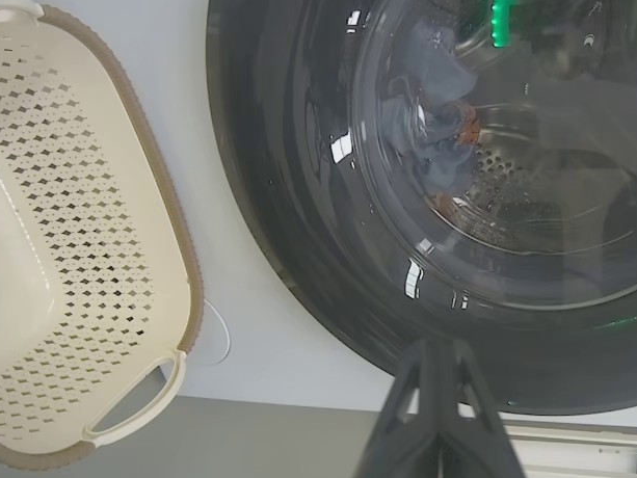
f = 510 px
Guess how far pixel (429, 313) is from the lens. 40.1 cm from the camera.
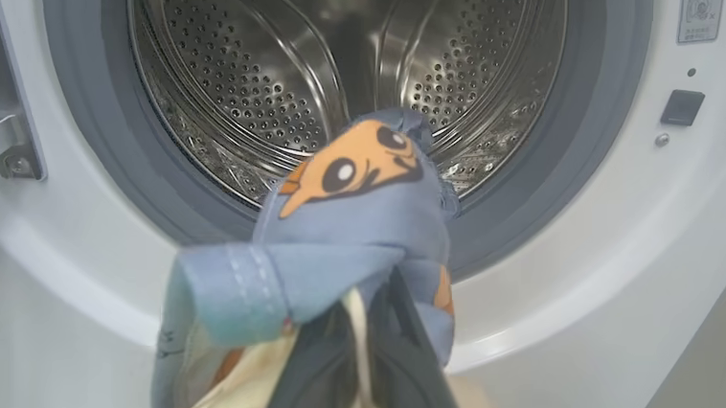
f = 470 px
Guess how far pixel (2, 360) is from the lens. 32.3 cm from the camera.
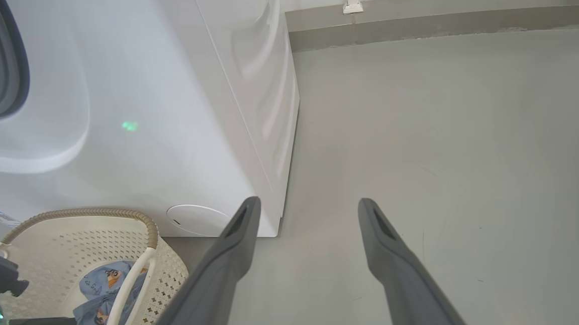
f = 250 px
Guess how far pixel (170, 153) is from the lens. 26.1 cm from the camera.
